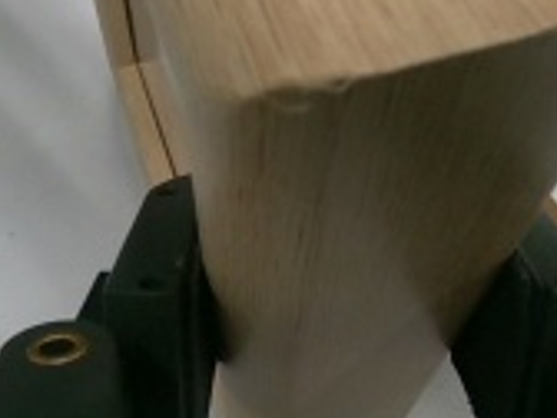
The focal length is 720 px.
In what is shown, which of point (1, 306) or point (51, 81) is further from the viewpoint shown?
point (51, 81)

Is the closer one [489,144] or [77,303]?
[489,144]

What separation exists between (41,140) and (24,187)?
0.048 feet

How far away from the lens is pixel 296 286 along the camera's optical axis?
0.216ft

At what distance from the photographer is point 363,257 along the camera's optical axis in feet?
0.21

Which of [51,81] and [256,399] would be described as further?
[51,81]

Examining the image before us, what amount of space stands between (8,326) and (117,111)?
0.06 m

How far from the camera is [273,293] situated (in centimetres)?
6.7

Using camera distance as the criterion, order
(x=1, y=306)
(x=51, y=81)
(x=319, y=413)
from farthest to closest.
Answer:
1. (x=51, y=81)
2. (x=1, y=306)
3. (x=319, y=413)

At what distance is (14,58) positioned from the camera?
20.2cm

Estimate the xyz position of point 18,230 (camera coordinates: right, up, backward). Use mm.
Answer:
(-63, -5, -174)

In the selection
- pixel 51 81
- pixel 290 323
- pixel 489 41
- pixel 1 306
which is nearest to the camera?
pixel 489 41

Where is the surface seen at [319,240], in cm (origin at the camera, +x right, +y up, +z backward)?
(0.3, -0.3, -6.0)

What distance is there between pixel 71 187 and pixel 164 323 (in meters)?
0.12

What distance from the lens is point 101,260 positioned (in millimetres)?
170

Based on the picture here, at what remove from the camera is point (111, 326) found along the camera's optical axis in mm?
72

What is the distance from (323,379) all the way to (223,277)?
0.078 ft

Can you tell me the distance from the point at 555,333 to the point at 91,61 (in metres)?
0.16

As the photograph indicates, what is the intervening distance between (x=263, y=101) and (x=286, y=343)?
36mm

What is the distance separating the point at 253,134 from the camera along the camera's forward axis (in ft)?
0.16

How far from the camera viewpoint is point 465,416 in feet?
0.50

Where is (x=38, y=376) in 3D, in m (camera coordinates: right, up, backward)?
(-0.022, -0.015, -0.064)

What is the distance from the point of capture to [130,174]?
183 mm
